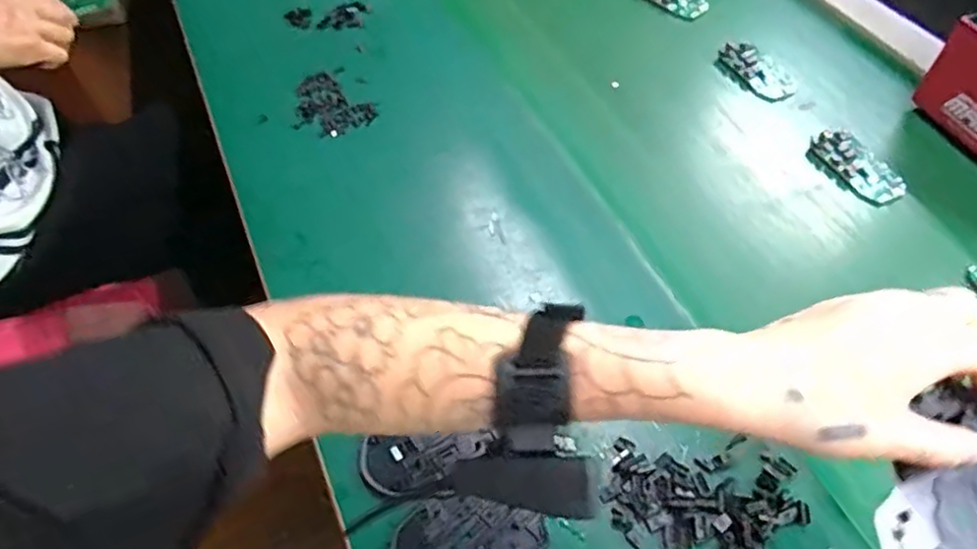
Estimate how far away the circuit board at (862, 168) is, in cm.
61.1
